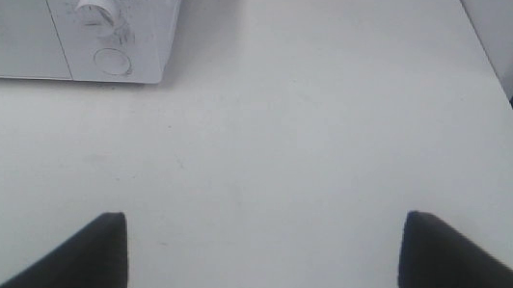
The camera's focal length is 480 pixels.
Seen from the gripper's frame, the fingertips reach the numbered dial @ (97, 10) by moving 14.1 cm left, 1.3 cm up and 33.5 cm forward.
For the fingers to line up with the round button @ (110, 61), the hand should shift 15.0 cm left.
